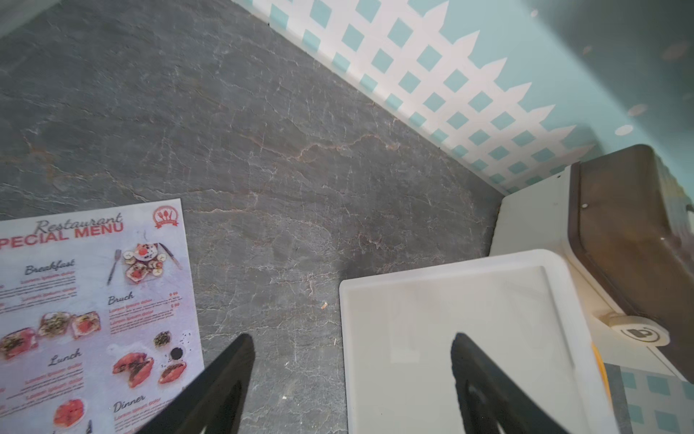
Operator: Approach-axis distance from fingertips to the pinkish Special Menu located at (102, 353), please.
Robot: Roughly 6.5 cm
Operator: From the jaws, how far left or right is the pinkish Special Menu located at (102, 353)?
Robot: Left 20.2 cm
